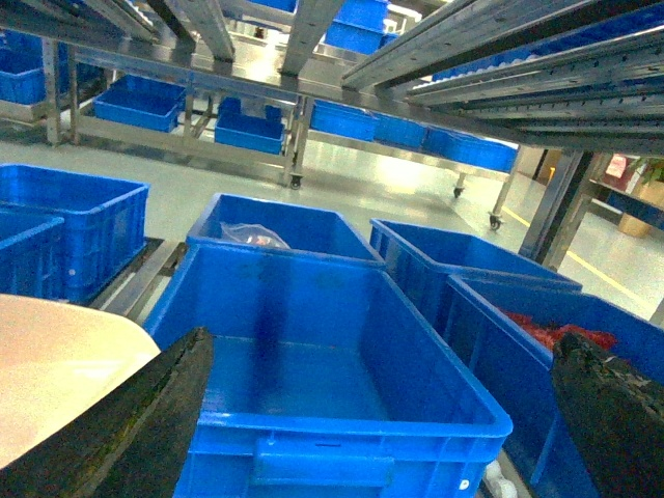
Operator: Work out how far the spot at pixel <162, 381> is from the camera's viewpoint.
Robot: 7.8 centimeters
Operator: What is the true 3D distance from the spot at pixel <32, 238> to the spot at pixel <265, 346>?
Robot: 37.7 centimeters
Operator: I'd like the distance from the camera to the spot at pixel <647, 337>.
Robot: 76.0 centimeters
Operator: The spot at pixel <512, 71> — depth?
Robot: 59.4 centimeters
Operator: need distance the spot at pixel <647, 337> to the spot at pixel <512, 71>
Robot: 55.2 centimeters
